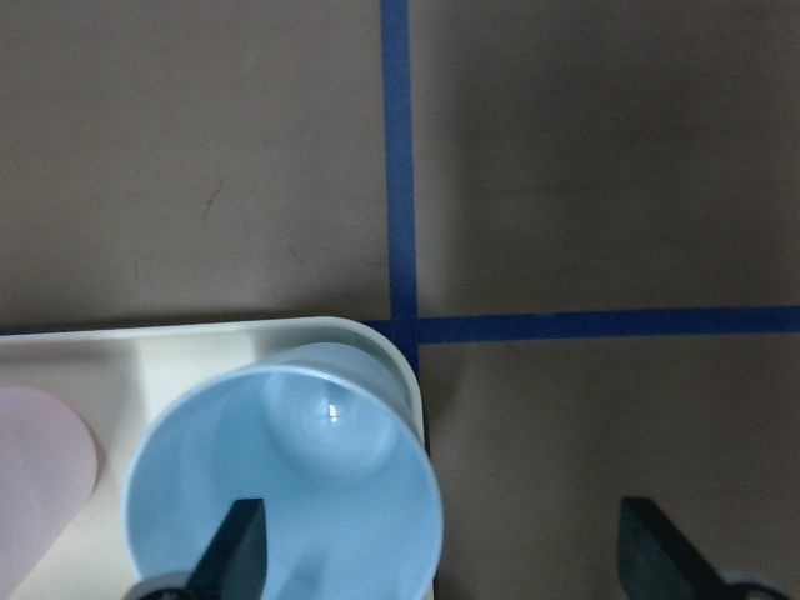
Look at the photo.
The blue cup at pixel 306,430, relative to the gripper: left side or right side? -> Left, judging by the image.
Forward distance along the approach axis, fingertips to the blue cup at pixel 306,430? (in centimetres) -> 6.0 centimetres forward.
